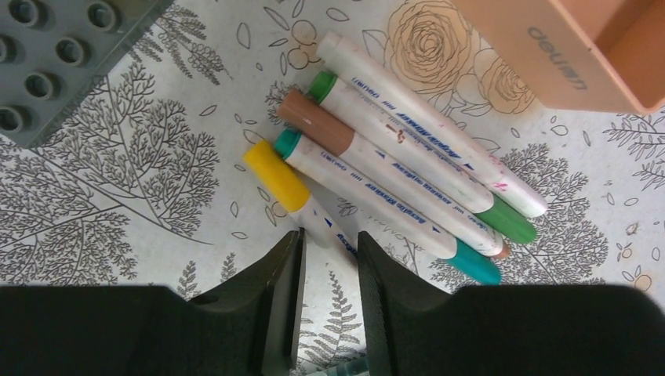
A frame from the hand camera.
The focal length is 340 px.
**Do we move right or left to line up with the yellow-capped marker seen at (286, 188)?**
To grasp the yellow-capped marker seen at (286, 188), the jaws have to slide left.

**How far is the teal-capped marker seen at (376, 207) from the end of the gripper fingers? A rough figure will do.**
The separation between the fingertips and the teal-capped marker seen at (376, 207) measures 1 inch.

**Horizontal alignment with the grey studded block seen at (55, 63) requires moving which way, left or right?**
The grey studded block seen at (55, 63) is positioned to the gripper's left.

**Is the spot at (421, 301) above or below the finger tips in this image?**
In the image, the spot at (421, 301) is below the finger tips.

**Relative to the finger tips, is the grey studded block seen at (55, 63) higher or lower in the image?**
In the image, the grey studded block seen at (55, 63) appears higher than the finger tips.

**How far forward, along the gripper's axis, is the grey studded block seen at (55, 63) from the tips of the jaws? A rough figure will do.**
In the gripper's forward direction, the gap from the tips to the grey studded block seen at (55, 63) measures 1 inch.

